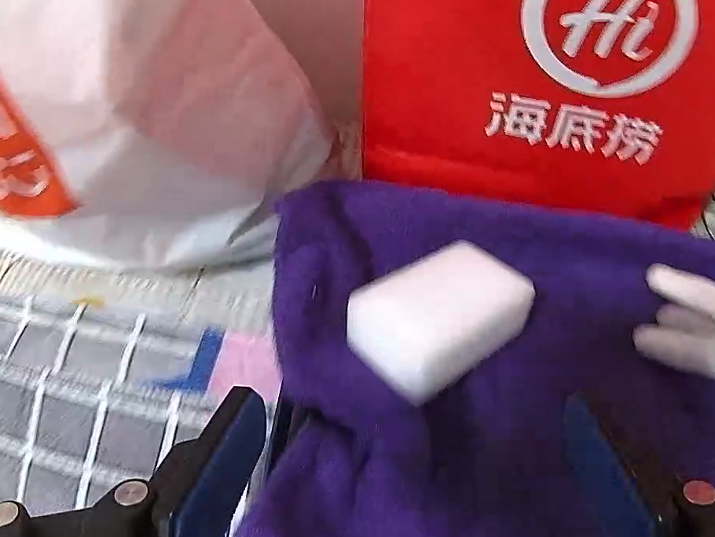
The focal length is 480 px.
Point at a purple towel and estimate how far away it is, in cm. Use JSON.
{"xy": [451, 501], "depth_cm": 19.7}
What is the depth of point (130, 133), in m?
0.153
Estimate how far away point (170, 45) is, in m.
0.149
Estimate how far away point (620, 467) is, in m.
0.080
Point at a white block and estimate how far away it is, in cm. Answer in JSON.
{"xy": [429, 320], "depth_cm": 21.1}
